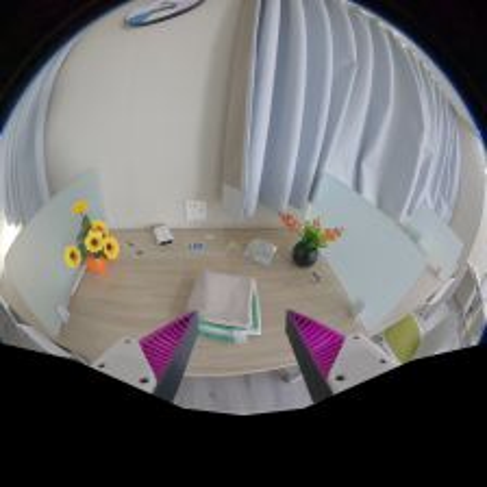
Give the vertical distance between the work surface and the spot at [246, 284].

1.8cm

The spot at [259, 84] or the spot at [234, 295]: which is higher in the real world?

the spot at [259, 84]

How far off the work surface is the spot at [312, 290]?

0.0cm

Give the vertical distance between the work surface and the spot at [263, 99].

55.6cm

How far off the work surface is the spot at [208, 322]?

3.6cm

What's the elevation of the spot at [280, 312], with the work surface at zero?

0.0cm

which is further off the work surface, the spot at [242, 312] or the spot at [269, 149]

the spot at [269, 149]

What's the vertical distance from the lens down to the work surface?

47.7cm

